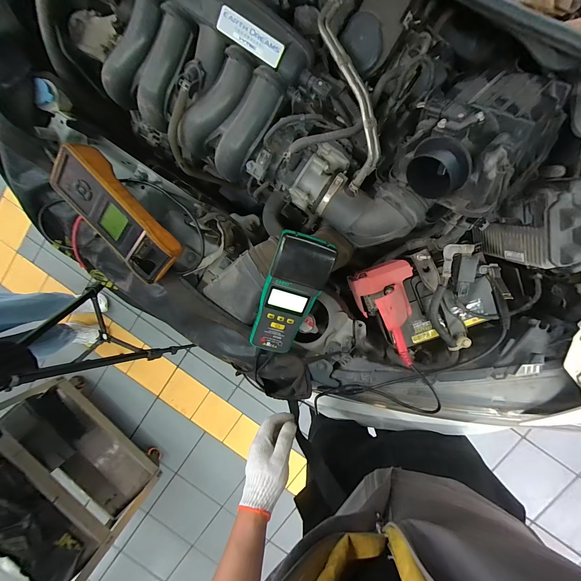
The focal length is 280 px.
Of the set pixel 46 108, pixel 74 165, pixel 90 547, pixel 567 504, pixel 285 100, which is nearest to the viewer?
pixel 285 100

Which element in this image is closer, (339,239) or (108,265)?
(339,239)

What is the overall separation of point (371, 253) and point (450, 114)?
393 mm

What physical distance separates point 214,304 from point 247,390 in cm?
100.7

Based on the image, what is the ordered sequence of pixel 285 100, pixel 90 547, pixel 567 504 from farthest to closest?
pixel 567 504, pixel 90 547, pixel 285 100

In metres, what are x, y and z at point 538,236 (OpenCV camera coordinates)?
(0.395, -0.086, 0.443)

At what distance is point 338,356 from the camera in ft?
1.752

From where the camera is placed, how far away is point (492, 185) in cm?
34.4

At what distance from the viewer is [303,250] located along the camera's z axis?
1.366 feet

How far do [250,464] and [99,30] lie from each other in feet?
3.087

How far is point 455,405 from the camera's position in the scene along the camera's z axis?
19.13 inches

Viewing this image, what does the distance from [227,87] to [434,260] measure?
17.36 inches

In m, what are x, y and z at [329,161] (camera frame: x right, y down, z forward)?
(0.066, -0.218, 0.469)

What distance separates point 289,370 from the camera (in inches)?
21.97

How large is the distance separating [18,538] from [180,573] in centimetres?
105.2

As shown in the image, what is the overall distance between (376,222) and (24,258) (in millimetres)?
1716

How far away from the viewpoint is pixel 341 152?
455 mm

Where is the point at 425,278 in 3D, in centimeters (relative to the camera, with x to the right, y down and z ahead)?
(23.7, -2.1, 49.0)

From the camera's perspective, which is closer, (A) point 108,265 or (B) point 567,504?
(A) point 108,265

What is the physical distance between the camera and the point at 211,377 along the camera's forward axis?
1439mm

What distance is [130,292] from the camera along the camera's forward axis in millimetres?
593

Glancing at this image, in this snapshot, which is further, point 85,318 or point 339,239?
point 85,318

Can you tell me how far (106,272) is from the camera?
630 mm
